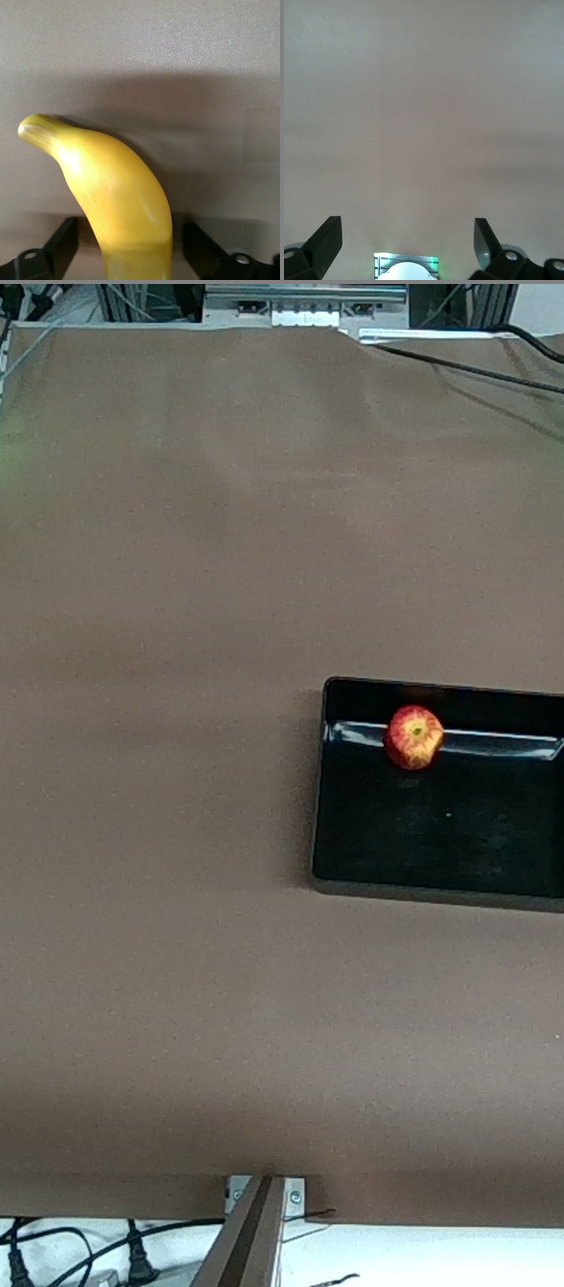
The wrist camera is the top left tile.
**Question:** Using the camera on the wrist, should the hand be nudged up or down to point right at the banana at (119, 201)?
**Answer:** Up.

